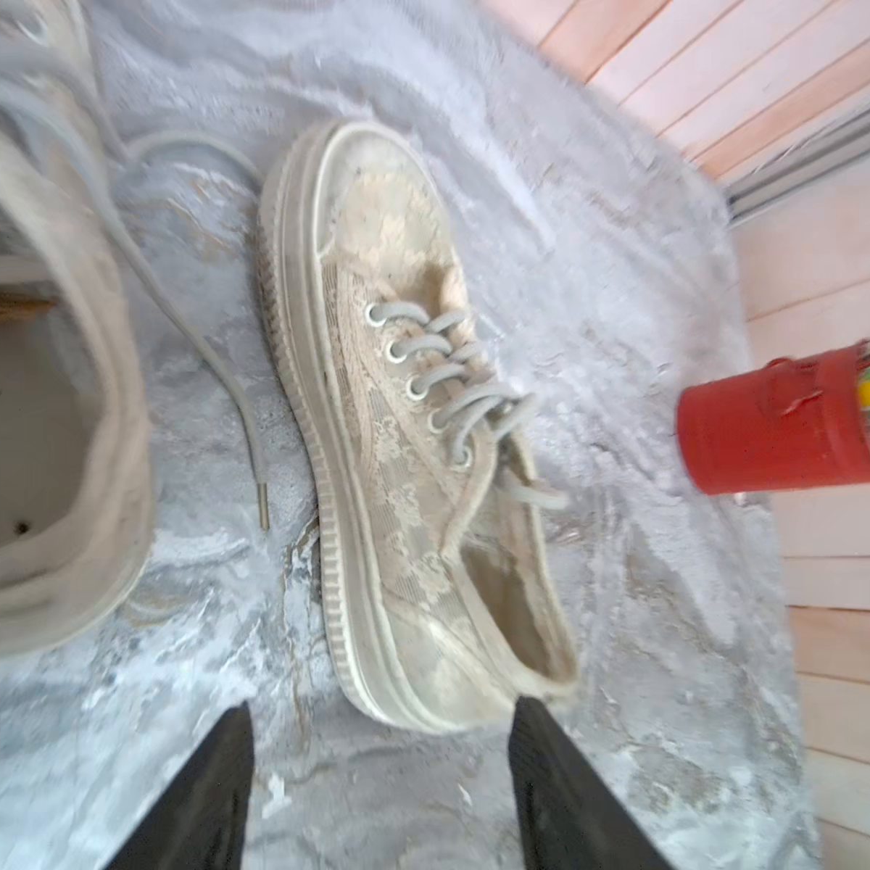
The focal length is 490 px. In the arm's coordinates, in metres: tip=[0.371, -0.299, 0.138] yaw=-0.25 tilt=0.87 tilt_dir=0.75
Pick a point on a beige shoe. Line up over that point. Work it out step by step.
Beige shoe: at (441, 605)
Where the gripper would land: (217, 644)
Error right in the image ≈ 0.060 m
Error up in the image ≈ 0.015 m
Image right, in the arm's axes = (cos(yaw), sin(yaw)) = (cos(-0.25), sin(-0.25)) = (0.969, -0.247)
Image up, in the arm's axes = (-sin(yaw), cos(yaw)) = (0.247, 0.969)
Move = error right * image right + error up * image up = 0.060 * (0.969, -0.247) + 0.015 * (0.247, 0.969) = (0.062, 0.000) m
Target = tip + move = (0.371, -0.299) + (0.062, 0.000) = (0.433, -0.299) m
Distance to move = sqrt(0.062^2 + 0.000^2) = 0.062 m
Lined up before moving (within 0.02 m)? 0.062 >= 0.02, so no
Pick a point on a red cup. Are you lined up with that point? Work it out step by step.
Red cup: at (769, 427)
Where the gripper would land: (217, 644)
Error right in the image ≈ 0.358 m
Error up in the image ≈ 0.119 m
Image right, in the arm's axes = (cos(yaw), sin(yaw)) = (cos(-0.25), sin(-0.25)) = (0.969, -0.247)
Image up, in the arm's axes = (-sin(yaw), cos(yaw)) = (0.247, 0.969)
Move = error right * image right + error up * image up = 0.358 * (0.969, -0.247) + 0.119 * (0.247, 0.969) = (0.376, 0.027) m
Target = tip + move = (0.371, -0.299) + (0.376, 0.027) = (0.747, -0.272) m
Distance to move = sqrt(0.376^2 + 0.027^2) = 0.377 m
Lined up (within 0.02 m)? 0.377 >= 0.02, so no
